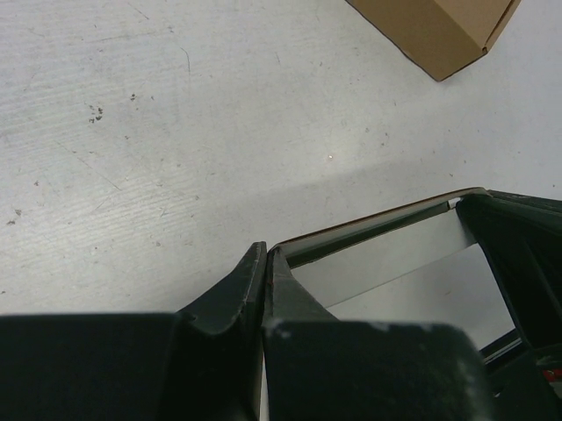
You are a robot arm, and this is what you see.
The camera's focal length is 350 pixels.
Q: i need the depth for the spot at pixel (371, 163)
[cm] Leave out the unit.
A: 27.6
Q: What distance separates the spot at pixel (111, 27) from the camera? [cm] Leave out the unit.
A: 22.9
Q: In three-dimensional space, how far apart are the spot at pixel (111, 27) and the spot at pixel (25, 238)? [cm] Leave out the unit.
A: 14.7
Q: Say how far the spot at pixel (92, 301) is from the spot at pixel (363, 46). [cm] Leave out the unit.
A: 27.8
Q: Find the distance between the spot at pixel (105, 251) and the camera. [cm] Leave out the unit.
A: 21.3
